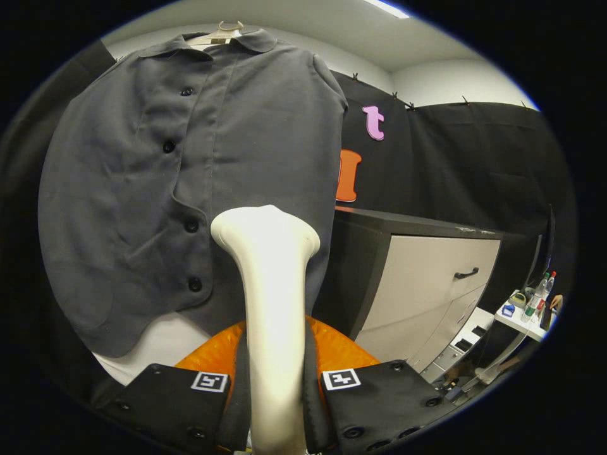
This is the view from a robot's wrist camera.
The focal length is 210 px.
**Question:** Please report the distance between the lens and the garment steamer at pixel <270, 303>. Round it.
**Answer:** approximately 4 inches

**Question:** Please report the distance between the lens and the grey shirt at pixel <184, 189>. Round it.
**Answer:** approximately 8 inches

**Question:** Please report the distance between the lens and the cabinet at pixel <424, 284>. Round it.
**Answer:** approximately 10 inches

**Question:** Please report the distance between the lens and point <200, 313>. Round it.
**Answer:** approximately 8 inches

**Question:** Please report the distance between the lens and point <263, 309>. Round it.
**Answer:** approximately 4 inches

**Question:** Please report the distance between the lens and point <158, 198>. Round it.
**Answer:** approximately 7 inches

